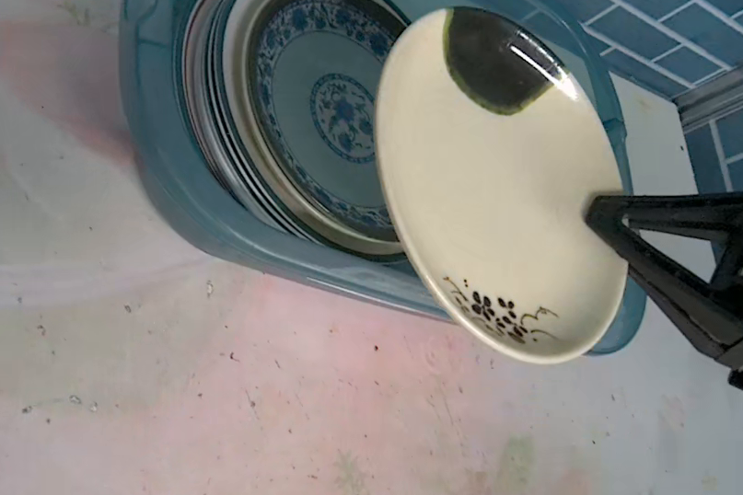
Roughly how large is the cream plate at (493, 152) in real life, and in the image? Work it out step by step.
True size: about 15.9 cm
Edge pixels: (447, 9), (558, 362)
Apparent size = sqrt((558 - 447)^2 + (362 - 9)^2) = 370 px
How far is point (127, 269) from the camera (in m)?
0.32
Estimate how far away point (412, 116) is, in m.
0.28
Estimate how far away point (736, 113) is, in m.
0.74
